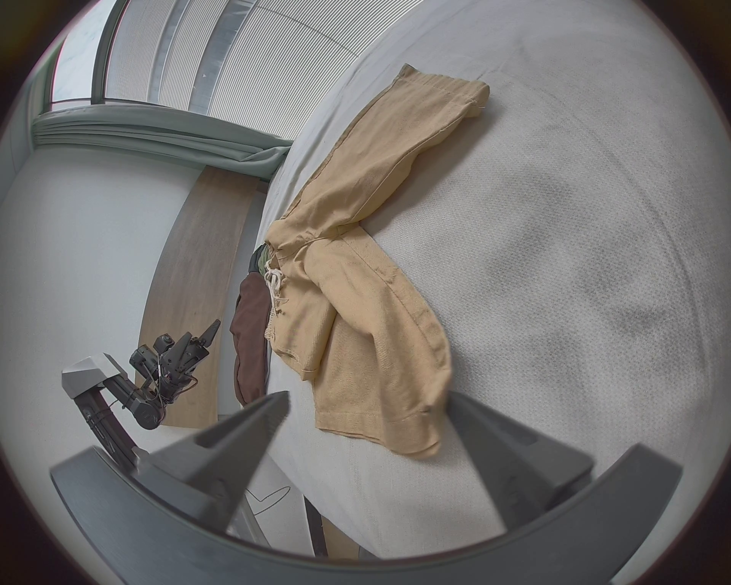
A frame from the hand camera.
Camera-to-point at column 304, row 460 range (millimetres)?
Looks like 230 mm.
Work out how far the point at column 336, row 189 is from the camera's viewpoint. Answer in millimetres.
About 192 mm from the camera.
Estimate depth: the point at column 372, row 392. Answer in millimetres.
Its depth is about 157 mm.
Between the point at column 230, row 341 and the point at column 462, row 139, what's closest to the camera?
Going with the point at column 462, row 139.
